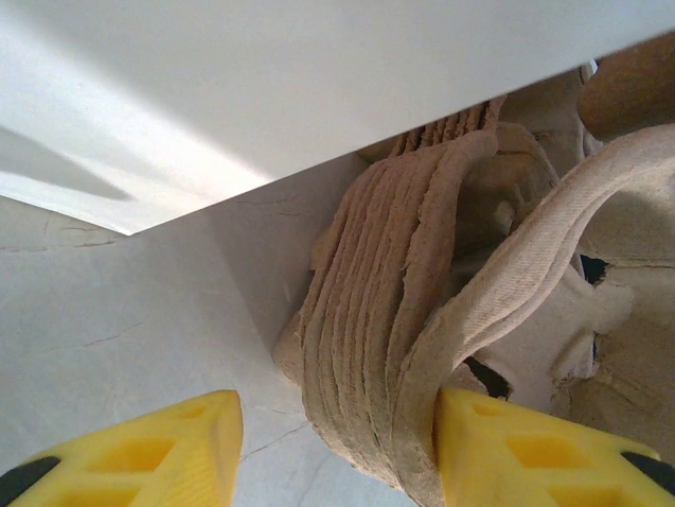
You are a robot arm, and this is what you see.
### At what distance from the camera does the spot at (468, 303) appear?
0.079 m.

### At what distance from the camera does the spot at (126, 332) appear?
0.120 m.

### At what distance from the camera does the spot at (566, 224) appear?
0.074 m.

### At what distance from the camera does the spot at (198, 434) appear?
0.070 m.

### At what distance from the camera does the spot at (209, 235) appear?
0.142 m.

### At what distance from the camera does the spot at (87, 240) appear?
0.115 m.

